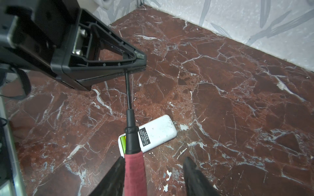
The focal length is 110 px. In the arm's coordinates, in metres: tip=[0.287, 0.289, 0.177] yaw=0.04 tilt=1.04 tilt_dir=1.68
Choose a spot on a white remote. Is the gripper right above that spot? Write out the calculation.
White remote: pixel (156, 134)
Where the gripper would land: (160, 168)
Offset right in the image ≈ -0.006 m
Offset up in the image ≈ 0.064 m
Image right, in the arm's axes = (cos(yaw), sin(yaw)) = (cos(0.04), sin(0.04)) = (0.999, 0.040)
Image up, in the arm's axes = (-sin(yaw), cos(yaw)) = (-0.040, 0.999)
Move = offset right × image right + offset up × image up = -0.006 × (0.999, 0.040) + 0.064 × (-0.040, 0.999) = (-0.009, 0.064) m
Goal = tip + move = (0.287, 0.289) + (-0.009, 0.064) = (0.278, 0.353) m
Distance to move = √((-0.009)² + 0.064²) = 0.065 m
Lined up (within 0.02 m)? 0.065 ≥ 0.02, so no
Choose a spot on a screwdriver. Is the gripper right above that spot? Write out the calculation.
Screwdriver: pixel (130, 122)
Where the gripper would land: (160, 168)
Offset right in the image ≈ -0.023 m
Offset up in the image ≈ 0.035 m
Image right, in the arm's axes = (cos(yaw), sin(yaw)) = (cos(0.04), sin(0.04)) = (0.999, 0.040)
Image up, in the arm's axes = (-sin(yaw), cos(yaw)) = (-0.040, 0.999)
Move = offset right × image right + offset up × image up = -0.023 × (0.999, 0.040) + 0.035 × (-0.040, 0.999) = (-0.024, 0.034) m
Goal = tip + move = (0.287, 0.289) + (-0.024, 0.034) = (0.263, 0.323) m
Distance to move = √((-0.024)² + 0.034²) = 0.042 m
Lined up (within 0.02 m)? 0.042 ≥ 0.02, so no
